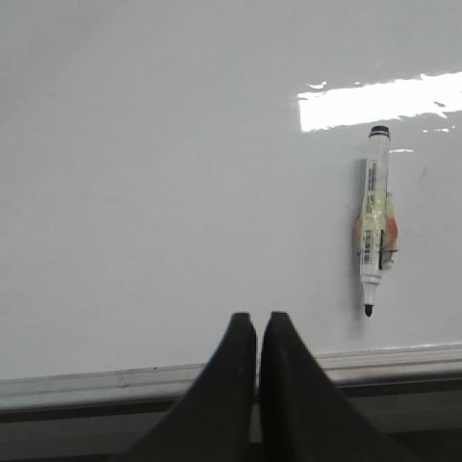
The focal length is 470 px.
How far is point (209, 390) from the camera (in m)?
0.078
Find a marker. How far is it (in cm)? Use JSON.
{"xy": [377, 164], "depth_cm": 33.8}
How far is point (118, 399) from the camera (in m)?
0.313
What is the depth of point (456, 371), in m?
0.312
